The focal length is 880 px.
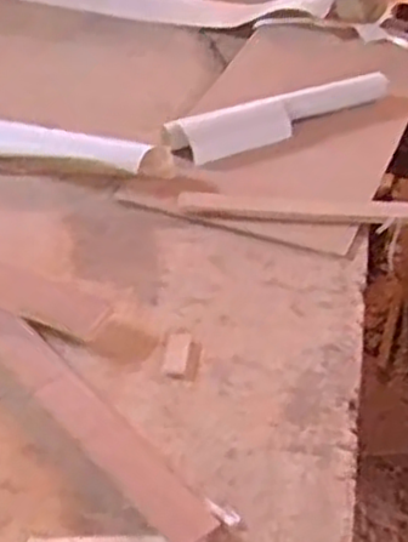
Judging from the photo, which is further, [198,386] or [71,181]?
[71,181]

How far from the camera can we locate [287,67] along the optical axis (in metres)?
1.678

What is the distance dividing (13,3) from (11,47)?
36.1 centimetres

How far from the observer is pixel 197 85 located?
1.627 m

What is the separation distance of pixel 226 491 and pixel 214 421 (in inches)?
3.58

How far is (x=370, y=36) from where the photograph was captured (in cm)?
168.9

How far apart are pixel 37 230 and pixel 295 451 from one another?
1.626 feet

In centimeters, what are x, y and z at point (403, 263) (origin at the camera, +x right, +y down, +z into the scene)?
(46.6, -1.9, 205.9)

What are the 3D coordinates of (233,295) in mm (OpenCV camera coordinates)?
(38, 30, 1119)

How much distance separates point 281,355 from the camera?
104.1 centimetres

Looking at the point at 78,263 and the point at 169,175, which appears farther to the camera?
the point at 169,175

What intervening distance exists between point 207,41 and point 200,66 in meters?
0.109

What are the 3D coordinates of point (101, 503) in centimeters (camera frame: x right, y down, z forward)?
(-9.8, 22.0, 85.9)

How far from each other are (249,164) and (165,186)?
157mm

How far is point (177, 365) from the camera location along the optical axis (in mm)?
1018

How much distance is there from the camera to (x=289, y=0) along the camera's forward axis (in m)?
1.744

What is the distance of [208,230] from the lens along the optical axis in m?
1.212

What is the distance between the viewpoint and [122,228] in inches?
47.78

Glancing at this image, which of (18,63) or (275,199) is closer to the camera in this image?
(275,199)

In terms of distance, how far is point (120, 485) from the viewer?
0.868 m

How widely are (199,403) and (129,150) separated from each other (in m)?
0.468

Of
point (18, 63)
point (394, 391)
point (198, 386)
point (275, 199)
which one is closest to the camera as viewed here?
point (198, 386)

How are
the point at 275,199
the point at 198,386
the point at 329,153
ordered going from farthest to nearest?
1. the point at 329,153
2. the point at 275,199
3. the point at 198,386
